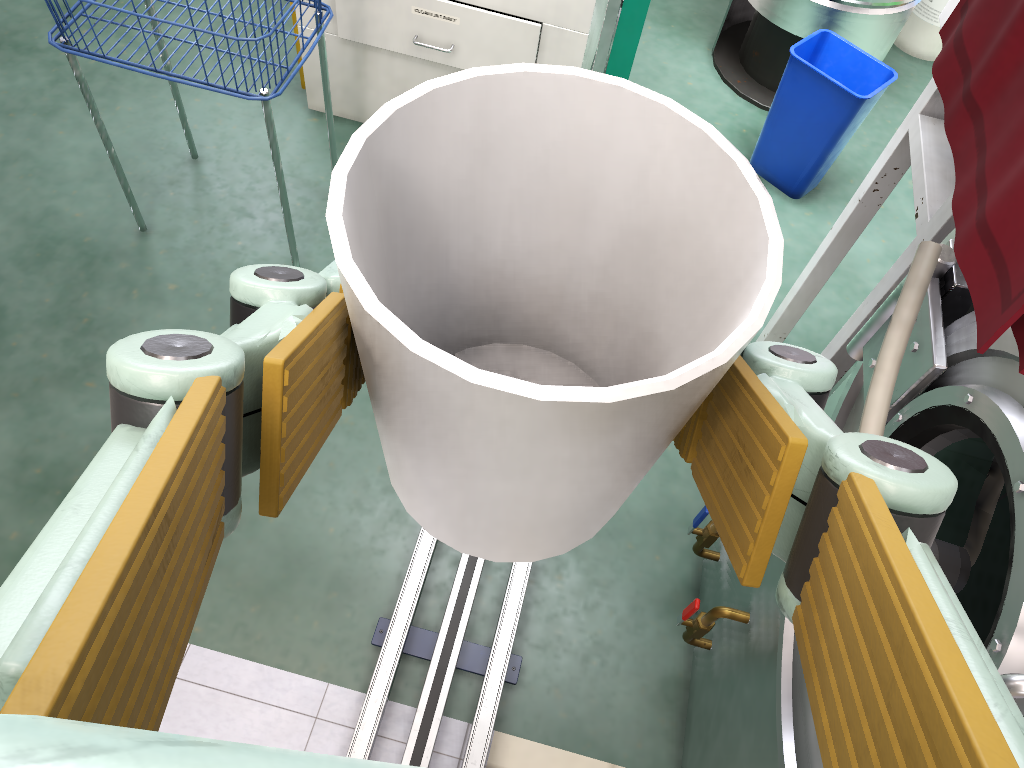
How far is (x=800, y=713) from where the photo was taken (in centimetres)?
103.7

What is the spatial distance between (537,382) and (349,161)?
11.0 centimetres

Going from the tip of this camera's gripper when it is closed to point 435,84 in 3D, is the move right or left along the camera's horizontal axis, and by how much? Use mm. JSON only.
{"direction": "left", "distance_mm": 20}

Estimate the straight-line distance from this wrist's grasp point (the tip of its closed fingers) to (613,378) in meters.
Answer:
0.045

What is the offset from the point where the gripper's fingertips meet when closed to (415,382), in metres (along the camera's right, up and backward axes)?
(-0.021, -0.008, 0.063)

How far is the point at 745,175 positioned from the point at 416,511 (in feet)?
0.392

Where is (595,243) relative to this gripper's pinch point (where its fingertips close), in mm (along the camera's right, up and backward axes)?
(19, 30, -7)

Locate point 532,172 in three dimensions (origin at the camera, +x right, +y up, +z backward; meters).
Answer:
(0.005, 0.054, -0.193)

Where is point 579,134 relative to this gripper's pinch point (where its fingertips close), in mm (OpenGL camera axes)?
(13, 52, 17)

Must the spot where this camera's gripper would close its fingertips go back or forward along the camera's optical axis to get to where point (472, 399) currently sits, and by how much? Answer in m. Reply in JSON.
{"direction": "back", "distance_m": 0.069}

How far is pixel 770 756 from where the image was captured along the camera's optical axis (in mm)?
1172

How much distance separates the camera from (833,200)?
2.583 m

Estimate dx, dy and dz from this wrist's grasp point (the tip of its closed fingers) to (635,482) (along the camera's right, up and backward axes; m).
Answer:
(0.026, -0.033, 0.015)

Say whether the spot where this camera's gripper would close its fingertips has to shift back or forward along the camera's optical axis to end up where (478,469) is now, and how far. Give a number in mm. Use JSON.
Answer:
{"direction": "back", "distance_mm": 43}

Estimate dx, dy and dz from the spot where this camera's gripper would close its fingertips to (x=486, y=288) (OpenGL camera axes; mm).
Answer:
(-11, 20, -26)

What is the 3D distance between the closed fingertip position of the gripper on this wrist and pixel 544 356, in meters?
0.049

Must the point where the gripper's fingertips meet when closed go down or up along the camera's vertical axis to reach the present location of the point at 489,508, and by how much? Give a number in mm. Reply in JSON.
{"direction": "down", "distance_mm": 38}

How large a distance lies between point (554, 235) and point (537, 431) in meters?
0.090

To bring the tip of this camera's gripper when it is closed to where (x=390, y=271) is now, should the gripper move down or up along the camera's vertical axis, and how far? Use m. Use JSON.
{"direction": "up", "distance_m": 0.019}

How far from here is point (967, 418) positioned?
0.731m
